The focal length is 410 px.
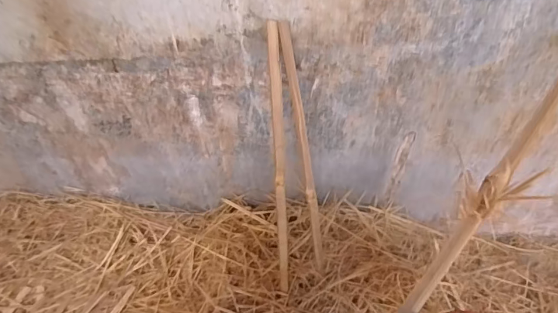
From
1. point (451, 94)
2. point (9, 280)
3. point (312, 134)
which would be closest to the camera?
point (451, 94)

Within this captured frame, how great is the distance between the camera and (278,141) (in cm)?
72.5

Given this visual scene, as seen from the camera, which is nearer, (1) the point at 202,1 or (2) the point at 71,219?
(1) the point at 202,1

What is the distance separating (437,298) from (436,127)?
1.173 feet

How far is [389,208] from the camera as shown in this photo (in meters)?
0.91

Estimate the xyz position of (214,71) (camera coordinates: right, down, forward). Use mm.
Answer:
(-111, -148, 714)

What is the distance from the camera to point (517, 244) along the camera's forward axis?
1.03 metres

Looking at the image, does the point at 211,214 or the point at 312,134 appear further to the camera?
the point at 211,214

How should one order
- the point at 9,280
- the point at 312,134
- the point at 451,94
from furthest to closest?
the point at 9,280
the point at 312,134
the point at 451,94

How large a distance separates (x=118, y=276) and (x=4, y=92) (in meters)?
0.49

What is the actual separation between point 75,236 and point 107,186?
0.17 m

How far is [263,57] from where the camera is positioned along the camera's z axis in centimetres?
68.9

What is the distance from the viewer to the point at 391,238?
2.967ft

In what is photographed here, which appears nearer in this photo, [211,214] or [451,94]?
[451,94]

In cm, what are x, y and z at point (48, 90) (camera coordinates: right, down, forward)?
(-42.6, -12.3, 76.0)

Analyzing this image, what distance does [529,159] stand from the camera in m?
0.84

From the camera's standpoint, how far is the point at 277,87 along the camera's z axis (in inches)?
26.91

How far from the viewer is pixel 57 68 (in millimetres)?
723

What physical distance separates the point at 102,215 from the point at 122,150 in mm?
225

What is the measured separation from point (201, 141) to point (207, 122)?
2.16 inches

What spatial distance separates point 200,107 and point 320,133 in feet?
0.78

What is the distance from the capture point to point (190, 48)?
679mm

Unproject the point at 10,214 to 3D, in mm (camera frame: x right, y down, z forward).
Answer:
(-633, 136, 969)
